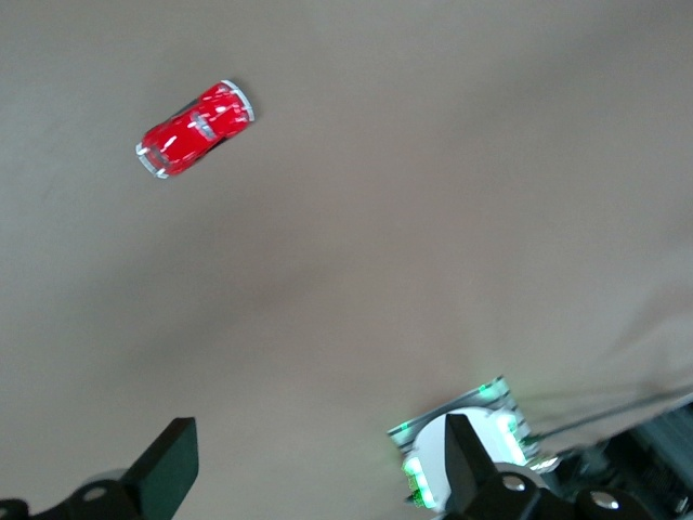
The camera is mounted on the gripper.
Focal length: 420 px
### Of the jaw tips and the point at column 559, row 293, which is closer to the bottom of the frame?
the jaw tips

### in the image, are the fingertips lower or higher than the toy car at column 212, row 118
lower

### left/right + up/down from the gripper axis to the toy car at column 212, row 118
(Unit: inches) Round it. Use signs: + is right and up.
(-5, 7)

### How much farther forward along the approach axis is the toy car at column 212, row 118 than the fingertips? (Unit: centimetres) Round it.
23

